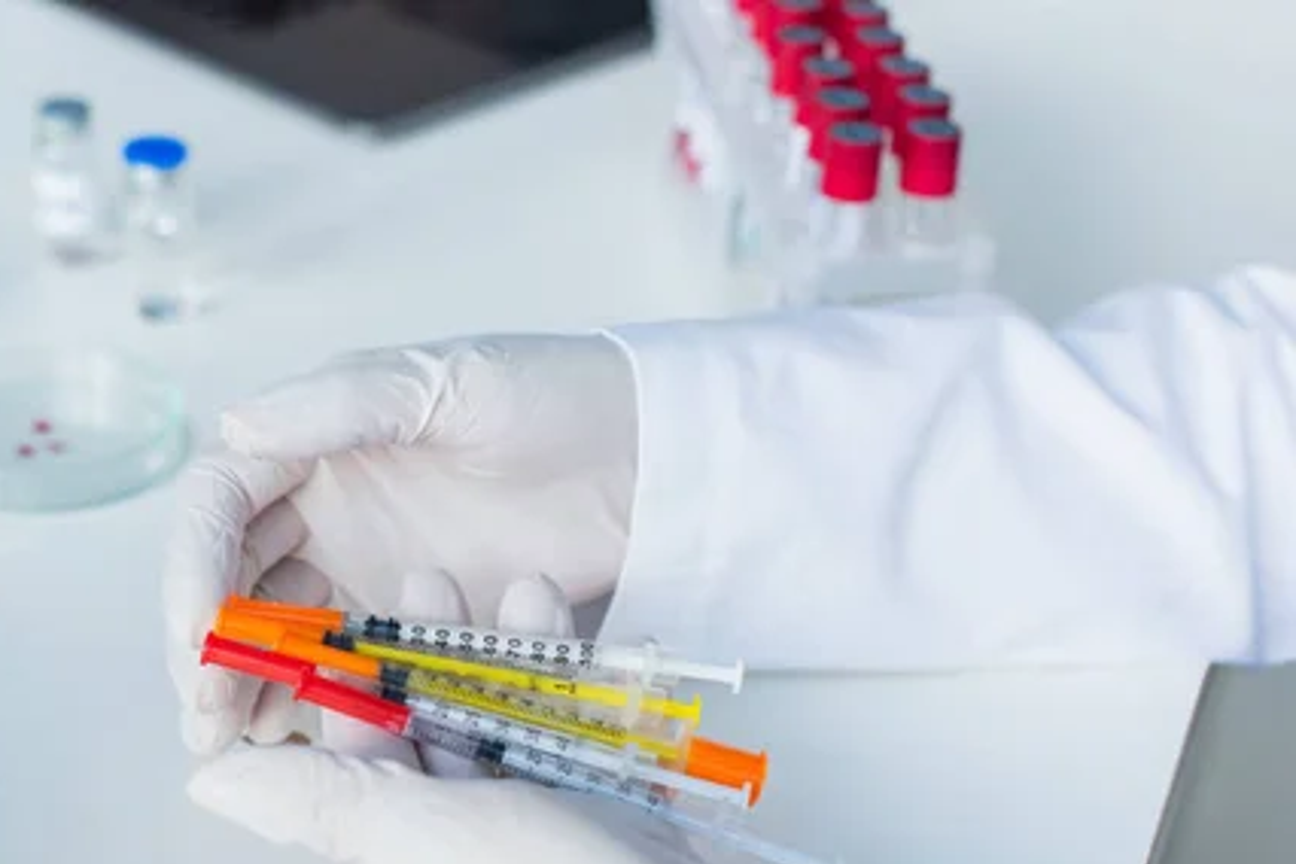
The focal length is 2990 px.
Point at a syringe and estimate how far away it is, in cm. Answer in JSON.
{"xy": [512, 756], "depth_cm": 70.0}
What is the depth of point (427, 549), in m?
0.798
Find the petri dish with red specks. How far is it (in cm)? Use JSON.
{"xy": [50, 430], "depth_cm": 87.9}
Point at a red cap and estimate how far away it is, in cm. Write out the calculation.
Position in the image: (305, 682)
Opposite edges: (205, 643), (406, 722)
Span in the image = sqrt((406 - 205)^2 + (722 - 643)^2) = 216 px
Actual span: about 5.0 cm
Depth = focal length * actual span / span in the image = 2990 * 5.0 / 216 = 69.2 cm
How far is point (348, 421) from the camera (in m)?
0.756
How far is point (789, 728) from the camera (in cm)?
77.0
